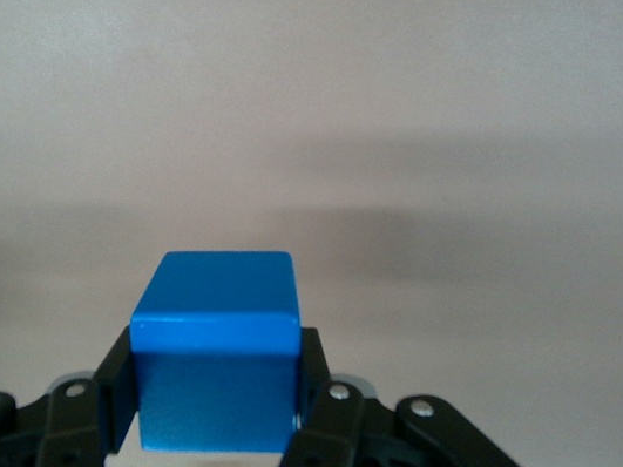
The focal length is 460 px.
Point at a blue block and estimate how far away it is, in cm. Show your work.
Position in the image: (216, 320)
Endpoints: (134, 352), (299, 352)
Size in pixels = 299 - 134 = 165 px
Physical size ~ 4.9 cm
Depth = focal length * physical size / size in pixels = 460 * 4.9 / 165 = 13.7 cm
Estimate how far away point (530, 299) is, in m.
0.37
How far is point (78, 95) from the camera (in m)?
0.35
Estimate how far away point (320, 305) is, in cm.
38.0
